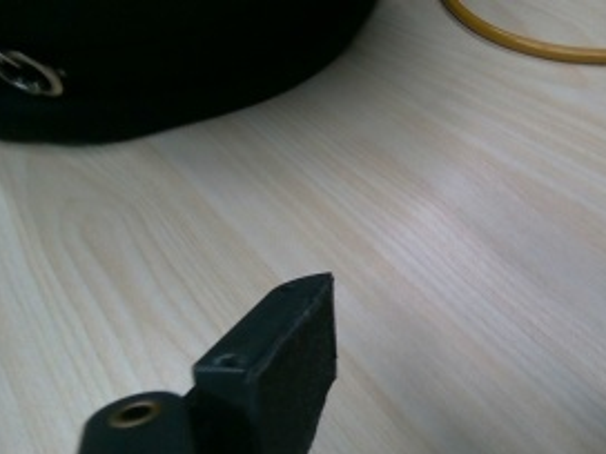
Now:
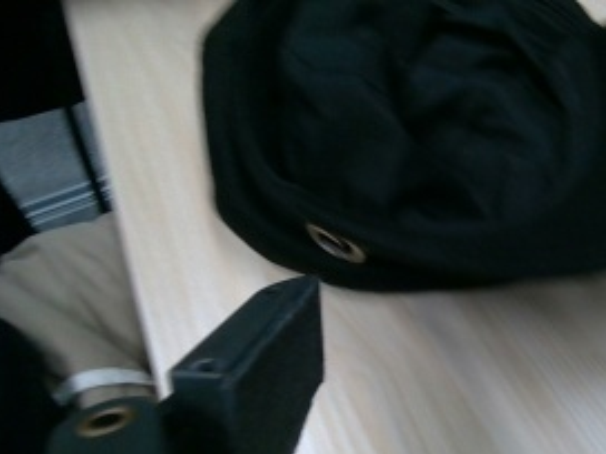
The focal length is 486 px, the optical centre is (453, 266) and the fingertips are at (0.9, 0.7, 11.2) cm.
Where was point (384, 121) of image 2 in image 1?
out of view
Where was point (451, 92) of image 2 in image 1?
out of view
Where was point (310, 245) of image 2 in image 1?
[4, 88]
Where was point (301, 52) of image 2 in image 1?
out of view
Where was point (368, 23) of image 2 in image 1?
out of view
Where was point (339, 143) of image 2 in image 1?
out of view
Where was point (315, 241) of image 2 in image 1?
[2, 77]
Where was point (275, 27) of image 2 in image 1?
out of view
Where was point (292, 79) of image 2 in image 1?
out of view
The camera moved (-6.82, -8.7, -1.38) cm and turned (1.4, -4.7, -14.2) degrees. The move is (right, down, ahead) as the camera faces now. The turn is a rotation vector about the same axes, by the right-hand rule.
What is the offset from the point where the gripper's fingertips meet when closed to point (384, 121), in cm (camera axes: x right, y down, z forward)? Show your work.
In image 1: out of view, so can't triangulate
Estimated depth ≈ 20.1 cm
Right of the camera = (x - centre x) × depth / focal length = (384 - 453) × 20.1 / 486 = -2.9 cm
Down from the camera = (y - centre y) × depth / focal length = (121 - 266) × 20.1 / 486 = -6.0 cm
From the fingertips = (right, down, depth) - fingertips = (-2.9, -6.0, 20.1) - (0.9, 0.7, 11.2) = (-3.8, -6.7, 8.9) cm
Would the fingertips close on that exact spot? no
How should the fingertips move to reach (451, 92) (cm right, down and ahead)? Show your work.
In image 1: out of view, so can't triangulate
Estimated depth ≈ 24.7 cm
Right of the camera = (x - centre x) × depth / focal length = (451 - 453) × 24.7 / 486 = -0.1 cm
Down from the camera = (y - centre y) × depth / focal length = (92 - 266) × 24.7 / 486 = -8.8 cm
From the fingertips = (right, down, depth) - fingertips = (-0.1, -8.8, 24.7) - (0.9, 0.7, 11.2) = (-1.0, -9.5, 13.5) cm
Would the fingertips close on that exact spot? no
